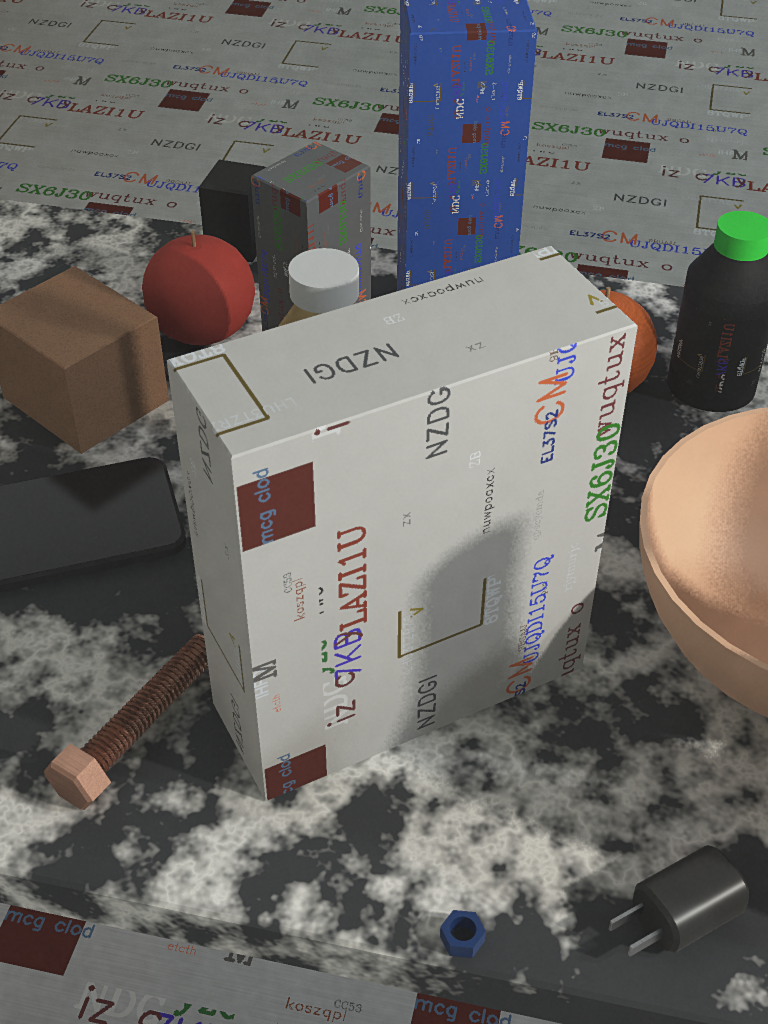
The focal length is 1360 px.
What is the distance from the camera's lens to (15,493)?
0.738 meters

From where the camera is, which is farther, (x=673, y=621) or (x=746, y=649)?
(x=746, y=649)

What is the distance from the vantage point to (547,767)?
2.035 feet

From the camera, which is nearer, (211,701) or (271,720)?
(271,720)

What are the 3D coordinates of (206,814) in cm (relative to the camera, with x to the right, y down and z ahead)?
(-7.8, 13.3, 60.2)

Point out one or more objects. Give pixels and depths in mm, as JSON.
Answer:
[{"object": "charger", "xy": [686, 900], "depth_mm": 544}, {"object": "box", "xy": [462, 134], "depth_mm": 742}]

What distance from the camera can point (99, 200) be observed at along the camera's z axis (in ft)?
6.899

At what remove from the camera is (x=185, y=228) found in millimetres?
942

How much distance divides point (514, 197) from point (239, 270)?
17.0 centimetres

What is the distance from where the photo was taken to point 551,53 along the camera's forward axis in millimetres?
2466

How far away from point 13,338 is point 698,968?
48.0 centimetres

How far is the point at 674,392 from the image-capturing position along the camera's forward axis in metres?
0.811

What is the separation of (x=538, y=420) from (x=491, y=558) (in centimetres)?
7.1

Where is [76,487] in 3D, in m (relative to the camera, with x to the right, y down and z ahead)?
(-0.167, -0.013, 0.741)

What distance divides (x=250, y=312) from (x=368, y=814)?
14.02 inches

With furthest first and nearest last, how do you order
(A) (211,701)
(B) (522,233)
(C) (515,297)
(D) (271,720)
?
(B) (522,233) → (A) (211,701) → (D) (271,720) → (C) (515,297)

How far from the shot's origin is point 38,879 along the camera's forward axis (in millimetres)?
580

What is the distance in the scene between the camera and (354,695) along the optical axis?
586 millimetres
